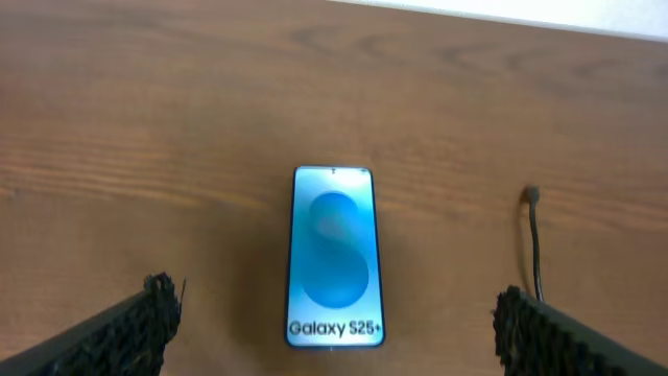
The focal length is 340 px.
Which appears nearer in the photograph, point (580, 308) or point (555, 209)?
point (580, 308)

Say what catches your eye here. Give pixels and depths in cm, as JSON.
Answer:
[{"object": "phone", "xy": [334, 256], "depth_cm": 27.8}]

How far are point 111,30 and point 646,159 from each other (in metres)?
0.650

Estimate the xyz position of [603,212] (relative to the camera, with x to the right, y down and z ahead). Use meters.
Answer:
(0.276, 0.025, 0.346)

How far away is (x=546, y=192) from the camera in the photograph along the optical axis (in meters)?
0.350

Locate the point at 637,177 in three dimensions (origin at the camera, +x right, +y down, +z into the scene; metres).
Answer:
(0.338, -0.013, 0.378)

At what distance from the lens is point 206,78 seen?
1.233 ft

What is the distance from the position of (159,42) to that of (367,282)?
0.363 metres

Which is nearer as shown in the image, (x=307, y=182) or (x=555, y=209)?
(x=307, y=182)

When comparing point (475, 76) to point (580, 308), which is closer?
point (580, 308)

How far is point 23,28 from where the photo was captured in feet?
1.254

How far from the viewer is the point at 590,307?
0.290 m

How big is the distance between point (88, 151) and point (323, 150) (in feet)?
0.716

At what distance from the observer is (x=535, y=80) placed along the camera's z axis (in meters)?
0.446

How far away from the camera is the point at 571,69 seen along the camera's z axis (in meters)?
0.470

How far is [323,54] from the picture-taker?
41.9cm

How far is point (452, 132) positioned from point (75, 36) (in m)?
0.444

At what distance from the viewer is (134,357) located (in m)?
0.083
